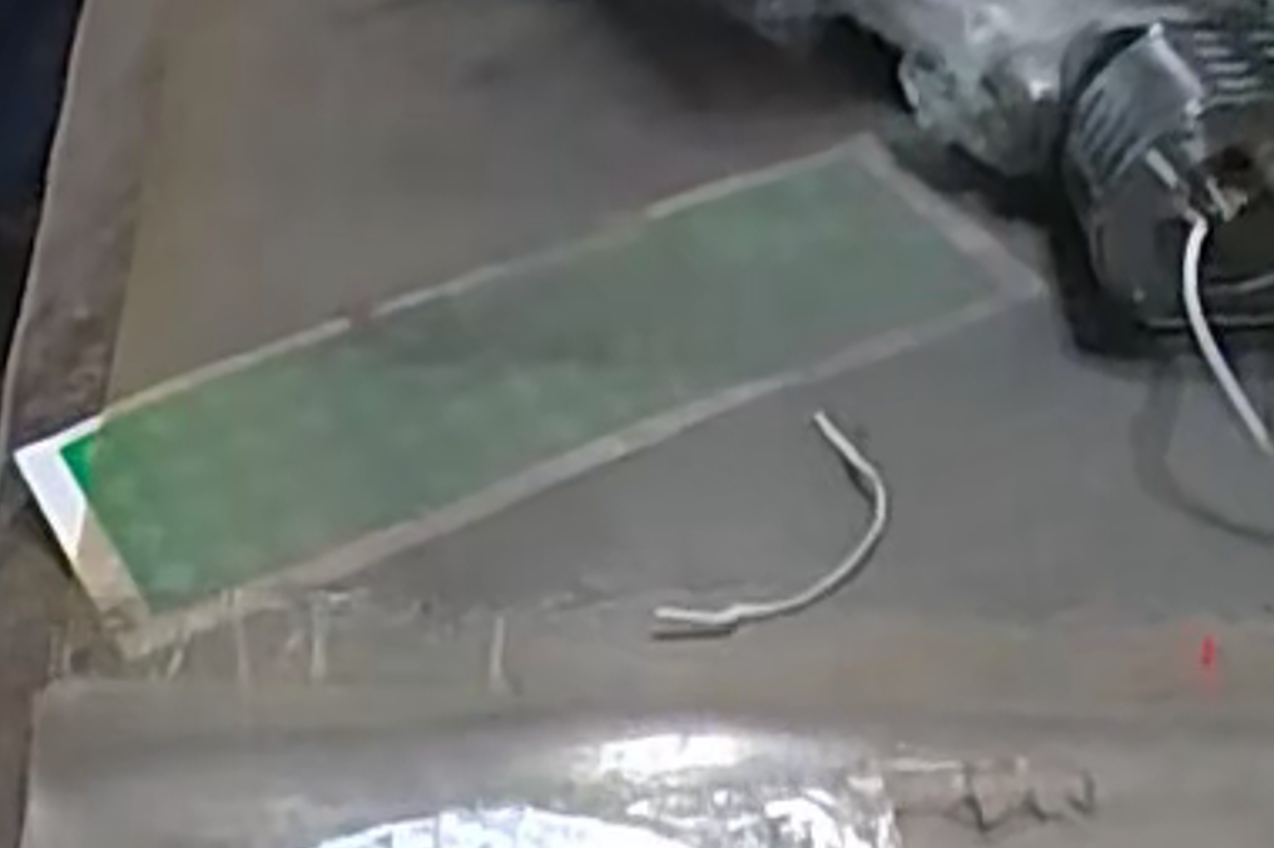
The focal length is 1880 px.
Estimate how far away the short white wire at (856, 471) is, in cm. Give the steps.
Opposite edges: (832, 418), (657, 636)
Real span ≈ 5.0 cm
Span in the image = √((832 - 657)² + (636 - 418)²) = 280 px
Distance from the camera = focal length × real span / span in the image = 1880 × 5.0 / 280 = 33.6 cm
